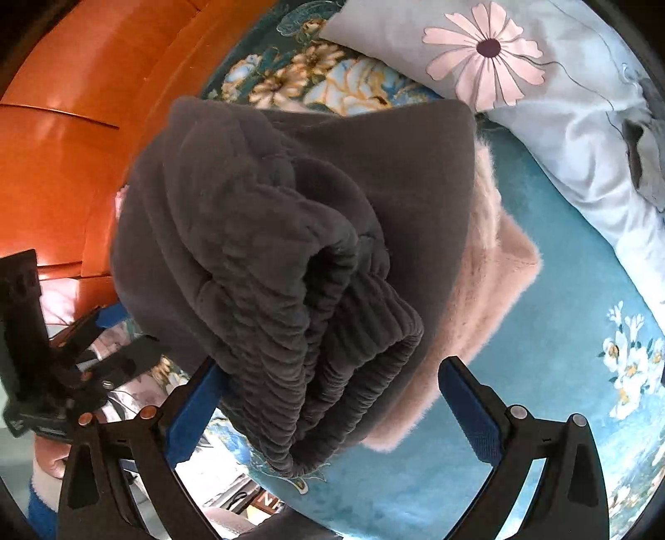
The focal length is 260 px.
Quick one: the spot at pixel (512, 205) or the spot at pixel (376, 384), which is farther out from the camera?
The spot at pixel (512, 205)
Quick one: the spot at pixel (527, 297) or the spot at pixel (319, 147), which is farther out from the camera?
The spot at pixel (527, 297)
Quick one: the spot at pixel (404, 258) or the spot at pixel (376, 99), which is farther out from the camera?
The spot at pixel (376, 99)
